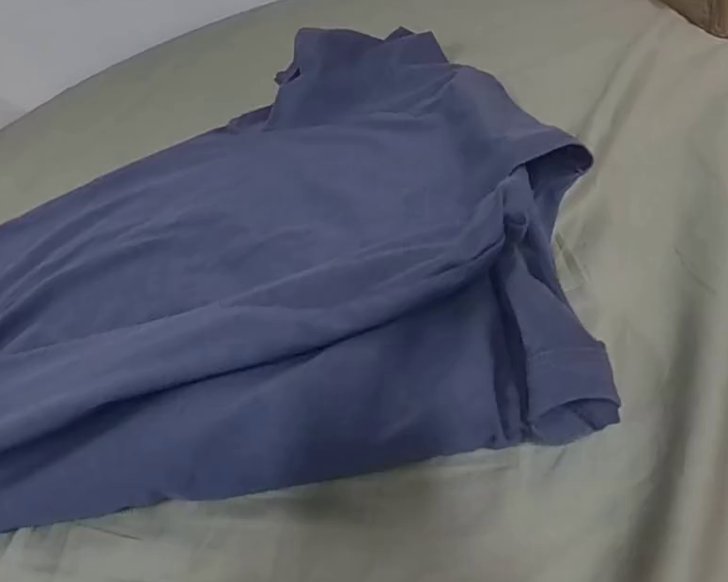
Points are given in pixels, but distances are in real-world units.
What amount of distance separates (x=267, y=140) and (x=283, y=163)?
53 millimetres

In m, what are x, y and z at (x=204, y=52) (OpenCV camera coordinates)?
(-0.249, -0.384, 0.783)

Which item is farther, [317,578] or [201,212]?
[201,212]

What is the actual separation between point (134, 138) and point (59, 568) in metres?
0.48

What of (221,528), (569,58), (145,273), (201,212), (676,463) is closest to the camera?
(676,463)

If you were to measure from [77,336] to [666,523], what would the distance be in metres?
0.32

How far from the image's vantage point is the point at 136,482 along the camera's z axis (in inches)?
7.64

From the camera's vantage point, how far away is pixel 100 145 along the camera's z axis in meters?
0.58

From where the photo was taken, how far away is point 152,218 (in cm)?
38.3

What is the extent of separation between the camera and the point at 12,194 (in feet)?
1.97

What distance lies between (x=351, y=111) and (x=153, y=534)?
0.34 metres

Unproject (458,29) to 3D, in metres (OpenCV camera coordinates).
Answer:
(0.094, -0.282, 0.529)

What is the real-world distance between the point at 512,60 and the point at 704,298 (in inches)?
12.17

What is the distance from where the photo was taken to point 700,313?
0.19 metres

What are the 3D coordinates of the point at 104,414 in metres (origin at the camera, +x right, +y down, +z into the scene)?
(-0.110, 0.048, 0.206)

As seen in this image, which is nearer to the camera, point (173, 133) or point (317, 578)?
point (317, 578)

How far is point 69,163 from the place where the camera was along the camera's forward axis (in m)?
0.59

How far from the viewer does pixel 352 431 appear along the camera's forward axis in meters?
0.18

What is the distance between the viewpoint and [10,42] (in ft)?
3.38

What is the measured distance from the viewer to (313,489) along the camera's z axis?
0.18m

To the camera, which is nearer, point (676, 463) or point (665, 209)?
point (676, 463)

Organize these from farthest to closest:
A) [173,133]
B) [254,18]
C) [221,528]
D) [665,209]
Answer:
[254,18] > [173,133] > [665,209] > [221,528]

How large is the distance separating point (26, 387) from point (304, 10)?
76.3cm
